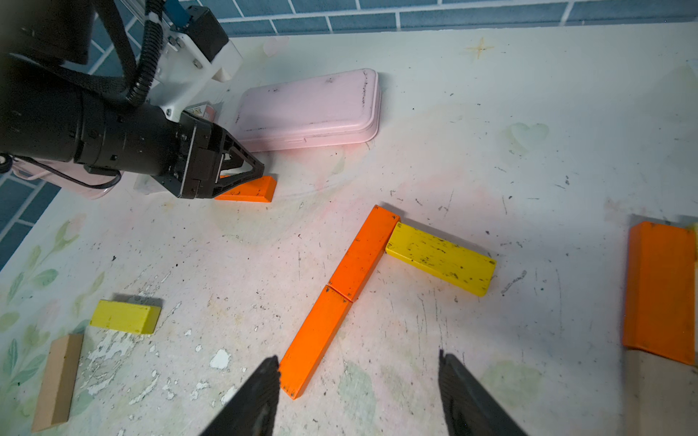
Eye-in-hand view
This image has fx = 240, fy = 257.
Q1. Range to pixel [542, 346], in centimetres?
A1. 18.7 cm

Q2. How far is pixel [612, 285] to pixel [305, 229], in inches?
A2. 10.8 in

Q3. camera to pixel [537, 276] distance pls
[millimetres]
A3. 205 mm

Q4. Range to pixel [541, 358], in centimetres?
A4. 18.5 cm

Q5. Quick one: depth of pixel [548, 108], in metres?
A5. 0.258 m

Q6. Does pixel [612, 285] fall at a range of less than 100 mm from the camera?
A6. no

